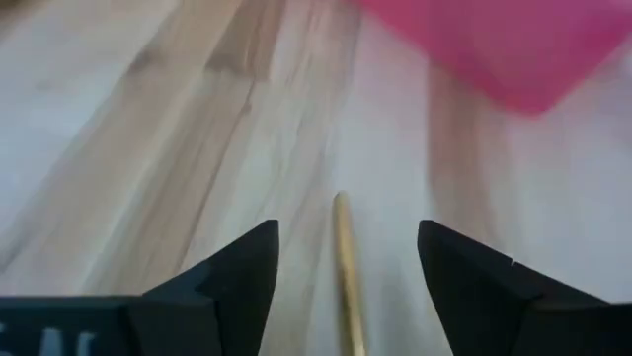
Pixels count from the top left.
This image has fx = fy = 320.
Let me know the depth of the gold utensil at (x=347, y=277). Say it as you would aloud. thirteen centimetres
How far apart are the gold utensil at (x=347, y=277) and pixel (x=244, y=226) in real space, point to point? Say it as you would aloud. five centimetres
Identify the one closer to the camera: pixel (x=216, y=65) or pixel (x=330, y=320). pixel (x=330, y=320)
Which is nearer to us in this shot, pixel (x=244, y=226) or pixel (x=485, y=44)? pixel (x=244, y=226)
What's the camera depth reading for pixel (x=590, y=172)? Say it as you would aloud. sixteen centimetres
Please tell me the depth of pixel (x=602, y=151) as seen from the camera. Say it as you would aloud. seventeen centimetres
Not the pixel distance, the real one: how far is pixel (x=590, y=172) from pixel (x=602, y=151)? Say it as you would aloud. two centimetres
